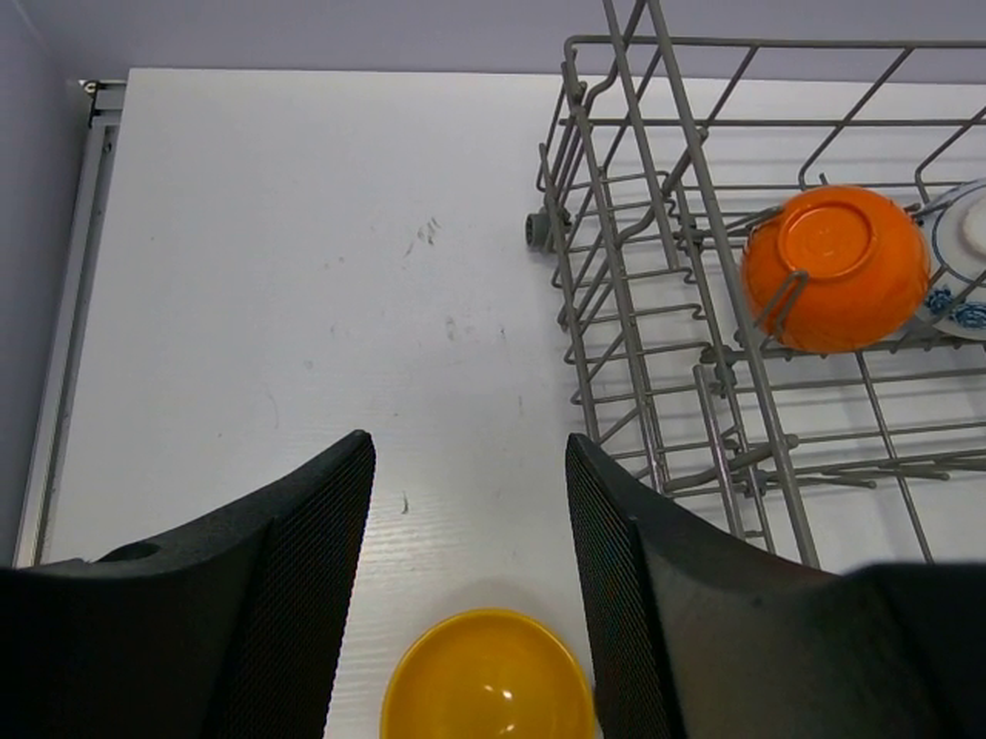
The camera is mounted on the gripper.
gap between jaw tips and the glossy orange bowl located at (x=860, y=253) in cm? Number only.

32.8

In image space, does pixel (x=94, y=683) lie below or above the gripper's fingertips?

below

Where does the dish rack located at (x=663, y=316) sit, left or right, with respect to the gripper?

right

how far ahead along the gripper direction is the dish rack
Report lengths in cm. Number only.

24.7

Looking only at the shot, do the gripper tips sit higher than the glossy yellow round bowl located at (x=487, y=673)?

yes

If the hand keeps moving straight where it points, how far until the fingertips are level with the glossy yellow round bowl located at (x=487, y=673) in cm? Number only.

0.7

